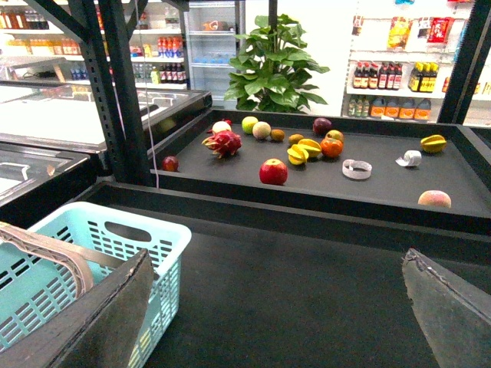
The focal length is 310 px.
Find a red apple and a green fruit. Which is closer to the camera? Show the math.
Red apple: pixel (273, 172), depth ≈ 97.9 cm
Green fruit: pixel (249, 122), depth ≈ 139.9 cm
Depths: 97.9 < 139.9
Closer to the camera: red apple
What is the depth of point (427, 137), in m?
1.20
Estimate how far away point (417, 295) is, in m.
0.09
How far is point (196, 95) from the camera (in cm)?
154.5
